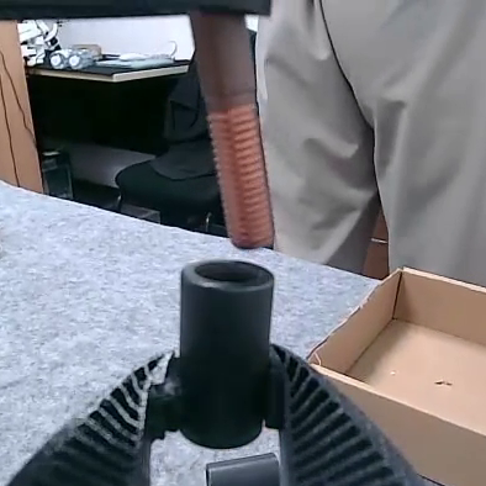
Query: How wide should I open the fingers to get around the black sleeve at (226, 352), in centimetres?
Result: Approximately 2.0 centimetres
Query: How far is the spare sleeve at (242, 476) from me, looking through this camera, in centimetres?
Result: Approximately 26.0 centimetres
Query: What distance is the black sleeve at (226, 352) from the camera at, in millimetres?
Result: Approximately 120 millimetres
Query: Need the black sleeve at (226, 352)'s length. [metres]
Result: Approximately 0.042 metres
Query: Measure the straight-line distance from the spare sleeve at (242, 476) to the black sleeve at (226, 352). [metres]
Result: Approximately 0.158 metres
